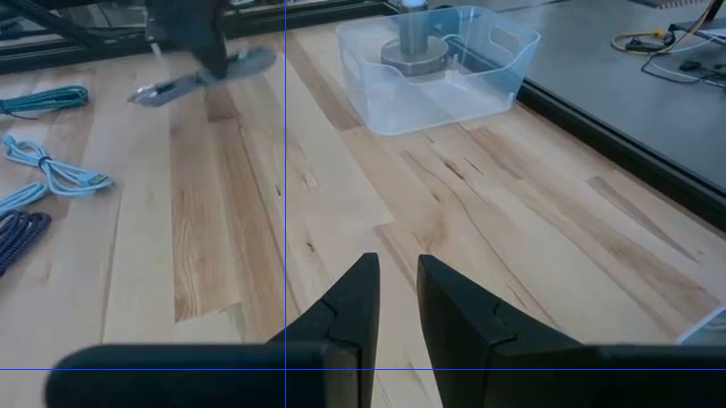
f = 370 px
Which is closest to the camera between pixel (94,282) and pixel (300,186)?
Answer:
Pixel (94,282).
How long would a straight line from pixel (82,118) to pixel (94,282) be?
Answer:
0.279m.
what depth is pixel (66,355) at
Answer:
0.225m.
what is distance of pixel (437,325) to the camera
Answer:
0.086m.
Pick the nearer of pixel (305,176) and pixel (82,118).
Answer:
Pixel (305,176).
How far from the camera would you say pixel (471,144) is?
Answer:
0.373m.
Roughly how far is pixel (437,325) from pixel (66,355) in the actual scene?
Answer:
0.253m.
